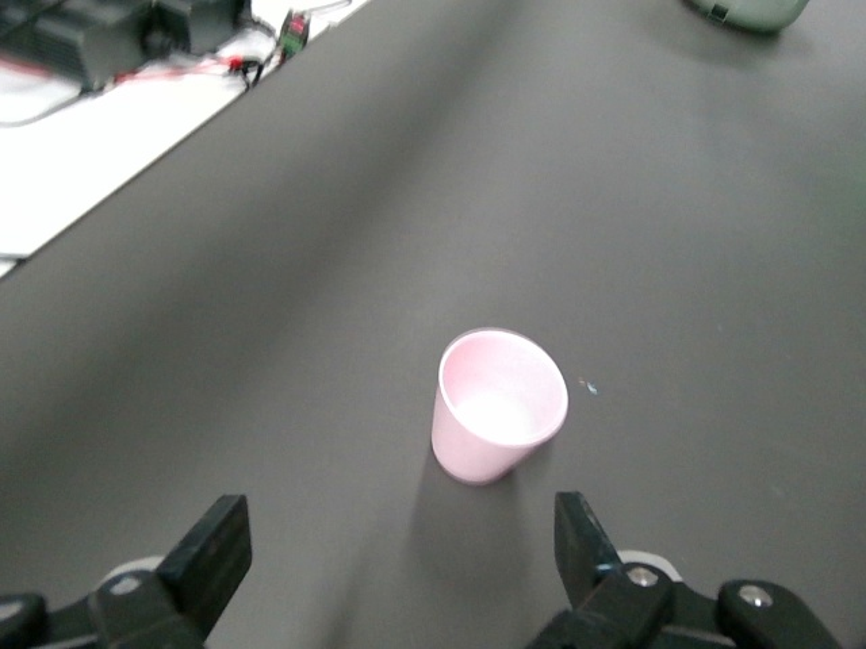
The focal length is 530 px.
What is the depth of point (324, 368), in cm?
38.2
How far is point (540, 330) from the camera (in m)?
0.443
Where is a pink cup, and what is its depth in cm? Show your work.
Position in the image: (501, 395)
Edge pixels: (492, 480), (509, 331)
Span in pixels = √((509 - 492)² + (480 - 331)²) = 150 px
Real span ≈ 9.5 cm
Distance = focal length × real span / span in pixels = 530 × 9.5 / 150 = 33.6 cm
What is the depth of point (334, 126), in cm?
56.9
